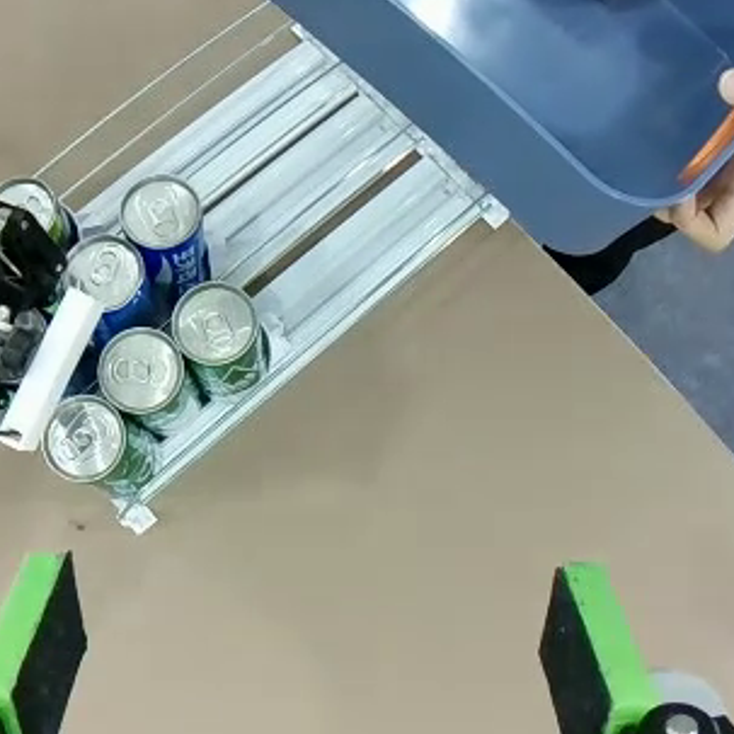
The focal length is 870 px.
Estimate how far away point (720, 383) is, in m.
1.589
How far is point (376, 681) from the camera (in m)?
0.600
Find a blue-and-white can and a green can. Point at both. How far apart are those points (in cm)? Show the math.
Blue-and-white can: at (163, 211), depth ~ 53.5 cm
Green can: at (216, 328), depth ~ 51.6 cm
Offset across the image ~ 8.1 cm
Depth offset = 53.5 - 51.6 = 1.9 cm
Straight-line distance = sqrt(offset across the image**2 + depth offset**2) = sqrt(8.1**2 + 1.9**2) = 8.3 cm
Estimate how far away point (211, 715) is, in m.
0.595
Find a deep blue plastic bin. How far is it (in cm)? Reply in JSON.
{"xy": [577, 102], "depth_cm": 47.0}
